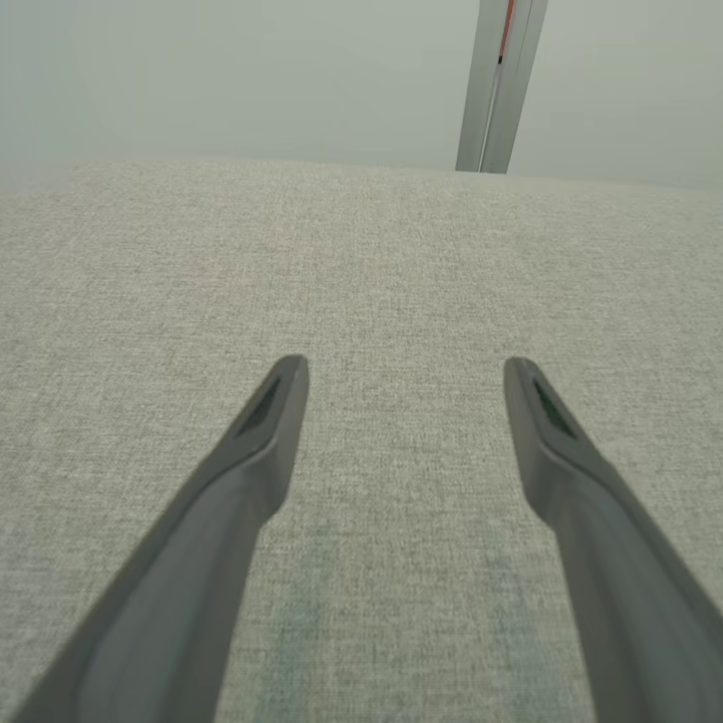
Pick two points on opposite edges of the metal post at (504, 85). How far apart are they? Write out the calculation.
Physical span ≈ 7.2 cm
Endpoints: (468, 80), (526, 89)
Apparent span = √((526 − 468)² + (89 − 80)²) = 59 px
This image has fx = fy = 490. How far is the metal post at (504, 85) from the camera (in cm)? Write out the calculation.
Depth = focal length × physical span ÷ apparent span = 490 × 7.2 ÷ 59 = 59.8 cm
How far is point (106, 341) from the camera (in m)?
0.188
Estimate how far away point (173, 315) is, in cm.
20.0
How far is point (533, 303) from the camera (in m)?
0.220
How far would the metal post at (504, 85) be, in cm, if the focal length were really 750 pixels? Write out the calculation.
Depth = focal length × physical span ÷ apparent span = 750 × 7.2 ÷ 59 = 91.5 cm
